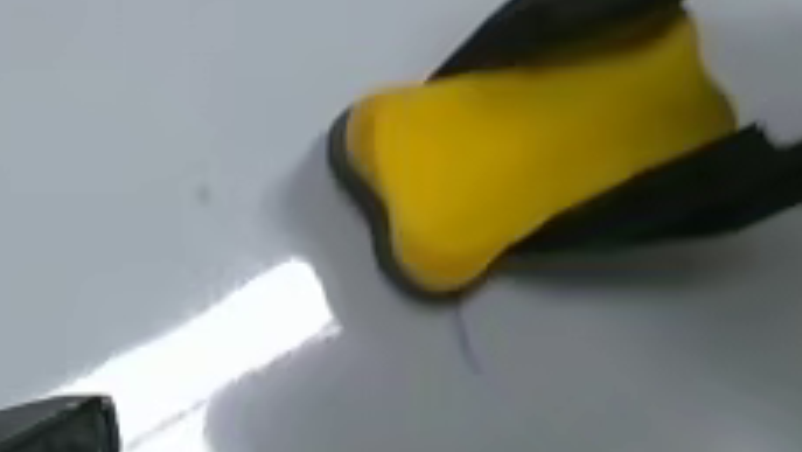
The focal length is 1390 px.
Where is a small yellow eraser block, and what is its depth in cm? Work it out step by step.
Position in the image: (464, 162)
Opposite edges: (374, 214), (700, 51)
Span in pixels = √((700 − 374)² + (214 − 51)²) = 364 px
Real span ≈ 6.3 cm
Depth = focal length × real span / span in pixels = 1390 × 6.3 / 364 = 24.1 cm
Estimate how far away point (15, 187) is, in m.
0.21
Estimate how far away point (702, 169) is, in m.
0.22
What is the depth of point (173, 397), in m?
0.21
